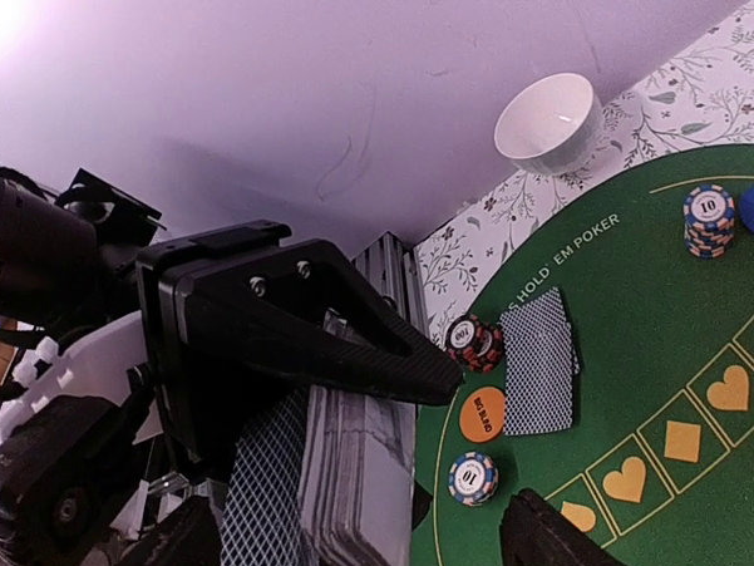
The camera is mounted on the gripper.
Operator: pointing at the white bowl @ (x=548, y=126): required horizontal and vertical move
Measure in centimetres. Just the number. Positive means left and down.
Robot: [-20.4, -8.4]
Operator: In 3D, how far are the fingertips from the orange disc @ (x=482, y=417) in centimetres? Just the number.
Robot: 26.9
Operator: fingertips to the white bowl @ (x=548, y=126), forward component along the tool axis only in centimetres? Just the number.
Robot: 36.9
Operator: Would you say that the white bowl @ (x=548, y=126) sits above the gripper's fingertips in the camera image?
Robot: yes
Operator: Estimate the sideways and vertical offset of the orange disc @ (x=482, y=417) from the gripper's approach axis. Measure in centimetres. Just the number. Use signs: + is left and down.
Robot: [-10.6, 14.5]
